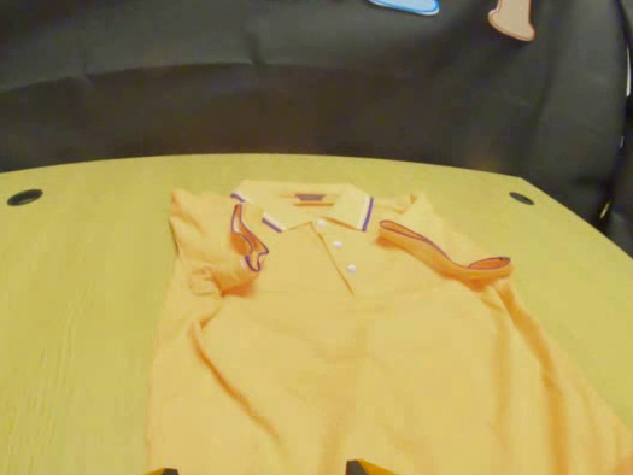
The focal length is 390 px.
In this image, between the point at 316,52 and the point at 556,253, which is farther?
the point at 316,52

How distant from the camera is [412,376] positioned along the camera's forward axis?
0.28 meters

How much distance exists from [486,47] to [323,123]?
44.4 centimetres

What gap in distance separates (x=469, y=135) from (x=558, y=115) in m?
0.29

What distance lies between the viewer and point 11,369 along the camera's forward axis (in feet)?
0.74

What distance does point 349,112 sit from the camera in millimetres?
757

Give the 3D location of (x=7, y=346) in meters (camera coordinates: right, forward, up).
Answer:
(-0.246, 0.244, -0.086)

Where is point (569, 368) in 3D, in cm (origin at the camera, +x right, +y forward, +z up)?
(23.8, 30.0, -11.9)

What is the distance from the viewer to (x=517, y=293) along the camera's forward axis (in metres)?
0.41

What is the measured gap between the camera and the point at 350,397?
0.818 ft

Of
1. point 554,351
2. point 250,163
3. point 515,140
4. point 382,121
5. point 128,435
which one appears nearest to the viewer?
point 128,435

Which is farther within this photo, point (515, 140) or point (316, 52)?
point (515, 140)

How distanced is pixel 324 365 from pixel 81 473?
184 mm

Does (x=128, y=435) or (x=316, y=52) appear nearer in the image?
(x=128, y=435)

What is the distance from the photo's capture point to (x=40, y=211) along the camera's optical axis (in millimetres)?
451

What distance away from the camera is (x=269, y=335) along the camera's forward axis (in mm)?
293

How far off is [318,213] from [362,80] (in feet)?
1.33

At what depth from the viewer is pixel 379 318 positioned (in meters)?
0.33

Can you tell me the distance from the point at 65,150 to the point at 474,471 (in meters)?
0.80

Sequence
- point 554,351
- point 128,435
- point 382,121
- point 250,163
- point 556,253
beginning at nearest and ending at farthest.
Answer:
point 128,435 < point 554,351 < point 556,253 < point 250,163 < point 382,121

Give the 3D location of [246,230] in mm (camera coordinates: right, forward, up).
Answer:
(-68, 395, 8)

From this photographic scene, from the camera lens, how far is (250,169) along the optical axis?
0.64m

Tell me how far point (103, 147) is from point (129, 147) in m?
0.05
